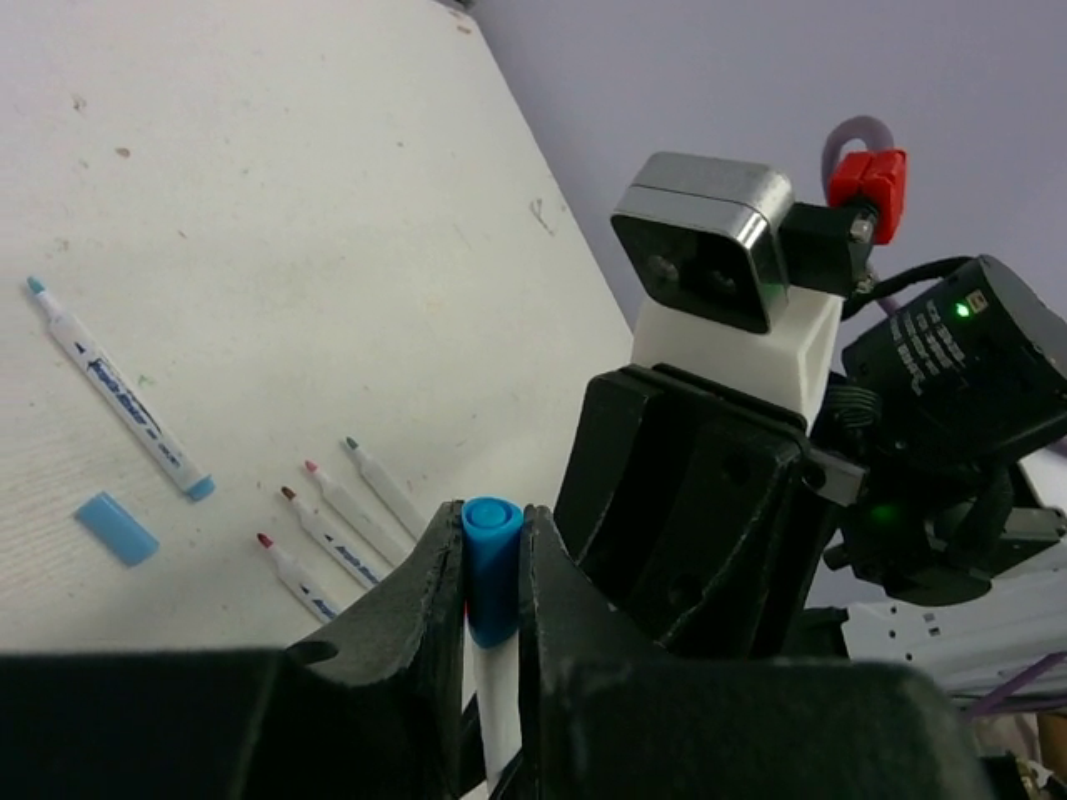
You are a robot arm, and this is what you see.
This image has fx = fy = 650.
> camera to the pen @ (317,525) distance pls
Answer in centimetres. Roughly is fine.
33cm.
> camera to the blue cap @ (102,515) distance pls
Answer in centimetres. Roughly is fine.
25cm.
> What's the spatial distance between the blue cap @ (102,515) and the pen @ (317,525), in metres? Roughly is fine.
0.10m.
